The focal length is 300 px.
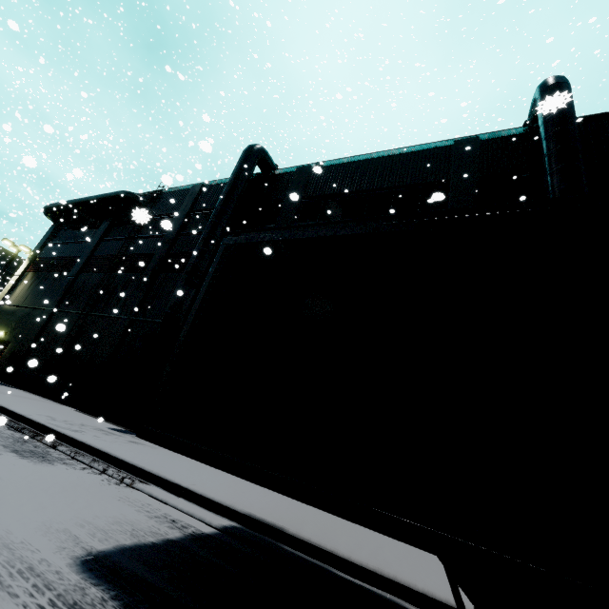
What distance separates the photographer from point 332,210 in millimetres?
14859

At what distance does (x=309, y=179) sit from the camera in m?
16.5

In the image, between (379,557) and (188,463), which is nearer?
(379,557)

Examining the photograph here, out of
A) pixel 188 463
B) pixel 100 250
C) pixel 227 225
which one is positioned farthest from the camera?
pixel 100 250

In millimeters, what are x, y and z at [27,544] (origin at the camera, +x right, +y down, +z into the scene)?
(-2722, 2358, 2988)

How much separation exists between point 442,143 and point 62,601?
55.9ft

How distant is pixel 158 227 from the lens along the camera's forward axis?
20406mm

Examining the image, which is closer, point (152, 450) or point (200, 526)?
point (200, 526)

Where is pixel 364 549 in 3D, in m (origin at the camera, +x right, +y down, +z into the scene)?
(1.00, 4.06, 5.04)

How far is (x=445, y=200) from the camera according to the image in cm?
1261

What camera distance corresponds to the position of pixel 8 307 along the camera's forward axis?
2297cm

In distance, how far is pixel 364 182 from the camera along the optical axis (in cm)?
1477

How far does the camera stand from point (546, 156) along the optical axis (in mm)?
9742

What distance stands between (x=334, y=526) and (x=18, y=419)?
922cm

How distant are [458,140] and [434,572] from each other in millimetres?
15149

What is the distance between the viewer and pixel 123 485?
19.0ft

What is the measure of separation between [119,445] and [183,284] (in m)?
6.97

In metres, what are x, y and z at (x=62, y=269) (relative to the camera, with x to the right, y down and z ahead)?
(-17.94, -2.57, 22.56)

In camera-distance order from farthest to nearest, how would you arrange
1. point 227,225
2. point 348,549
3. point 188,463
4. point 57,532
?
1. point 227,225
2. point 188,463
3. point 348,549
4. point 57,532

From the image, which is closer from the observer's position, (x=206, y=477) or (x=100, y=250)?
(x=206, y=477)

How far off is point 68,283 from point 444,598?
82.4ft

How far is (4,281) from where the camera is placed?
1705 inches

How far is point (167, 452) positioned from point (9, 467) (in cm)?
478
